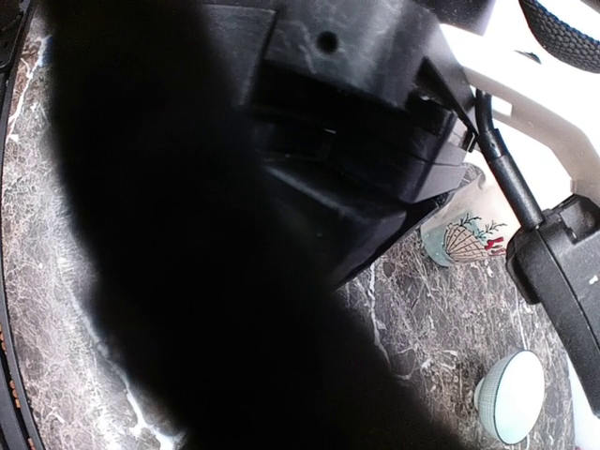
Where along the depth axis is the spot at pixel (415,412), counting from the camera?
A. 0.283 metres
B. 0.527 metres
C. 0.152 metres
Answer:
A.
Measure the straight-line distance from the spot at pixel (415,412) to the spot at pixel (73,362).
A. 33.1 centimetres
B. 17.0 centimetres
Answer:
A.
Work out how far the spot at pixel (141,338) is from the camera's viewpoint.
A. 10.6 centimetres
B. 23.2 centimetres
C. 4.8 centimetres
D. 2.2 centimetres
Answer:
B.
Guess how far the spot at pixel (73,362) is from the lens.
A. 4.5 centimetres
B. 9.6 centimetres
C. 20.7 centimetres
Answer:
C.
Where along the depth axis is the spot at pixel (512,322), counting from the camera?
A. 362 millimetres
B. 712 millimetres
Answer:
A.
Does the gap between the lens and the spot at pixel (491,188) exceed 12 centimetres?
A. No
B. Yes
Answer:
B.
